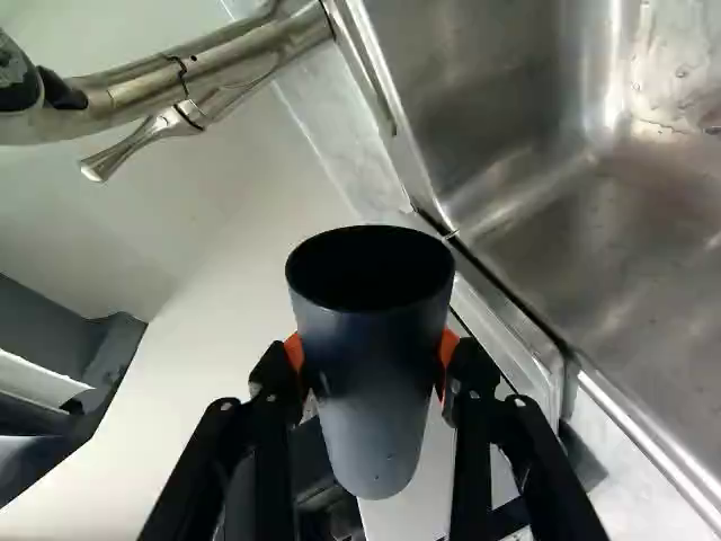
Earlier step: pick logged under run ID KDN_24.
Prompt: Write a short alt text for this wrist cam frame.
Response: A robot gripper holds a dark cup near a metal sink and faucet.

Prompt: Is it more than 200 millimetres from the camera to pixel x=470, y=212? (yes/no)
Response: yes

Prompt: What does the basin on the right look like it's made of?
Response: Stainless steel

Prompt: Depth to pixel x=602, y=371, please.
Response: Pixel x=602, y=371 sits about 201 millimetres away.

Prompt: How far is the steel basin seen at x=530, y=102 from where the picture was taken?
Response: Depth: 270 millimetres.

Prompt: closer to camera: pixel x=613, y=277 or pixel x=145, y=489?
Response: I'd say pixel x=613, y=277.

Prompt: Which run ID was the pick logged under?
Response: The pick was logged under run ID KDN_24.

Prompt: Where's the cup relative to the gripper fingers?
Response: The cup is between the two gripper fingers.

